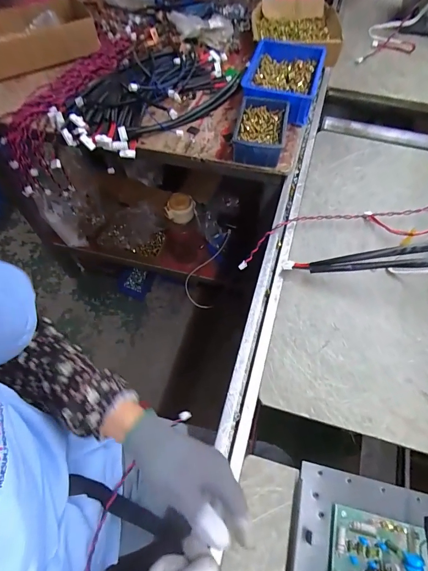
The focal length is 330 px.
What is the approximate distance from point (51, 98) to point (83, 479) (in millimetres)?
726

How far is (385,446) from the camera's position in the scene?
623 millimetres

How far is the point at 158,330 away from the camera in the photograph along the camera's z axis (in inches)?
49.55

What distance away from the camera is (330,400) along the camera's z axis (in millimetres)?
453

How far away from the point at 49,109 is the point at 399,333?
0.778 metres

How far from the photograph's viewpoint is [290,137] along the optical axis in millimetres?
696

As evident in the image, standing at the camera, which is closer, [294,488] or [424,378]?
[294,488]

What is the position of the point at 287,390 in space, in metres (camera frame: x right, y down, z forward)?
(0.102, 0.147, 0.460)

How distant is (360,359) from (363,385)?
38 millimetres

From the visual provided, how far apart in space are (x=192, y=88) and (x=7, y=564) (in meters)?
0.855

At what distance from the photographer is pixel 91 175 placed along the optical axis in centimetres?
107.1

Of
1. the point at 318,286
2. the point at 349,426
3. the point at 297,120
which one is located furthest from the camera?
the point at 297,120

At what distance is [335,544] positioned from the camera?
359mm

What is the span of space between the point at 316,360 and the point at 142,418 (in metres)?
0.264

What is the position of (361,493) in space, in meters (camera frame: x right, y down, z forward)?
(0.176, 0.248, 0.393)

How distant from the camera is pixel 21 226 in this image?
1553 mm

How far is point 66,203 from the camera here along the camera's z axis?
3.790 ft

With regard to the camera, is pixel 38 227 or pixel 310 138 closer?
pixel 310 138

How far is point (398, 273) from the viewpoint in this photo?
0.544m

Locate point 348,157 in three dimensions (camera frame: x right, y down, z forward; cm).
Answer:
(28.3, -27.1, 69.6)

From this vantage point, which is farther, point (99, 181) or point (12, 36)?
point (99, 181)

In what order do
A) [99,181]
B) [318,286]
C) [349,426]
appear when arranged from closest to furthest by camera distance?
[349,426], [318,286], [99,181]

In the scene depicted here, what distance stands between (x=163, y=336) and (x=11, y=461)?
3.323 feet
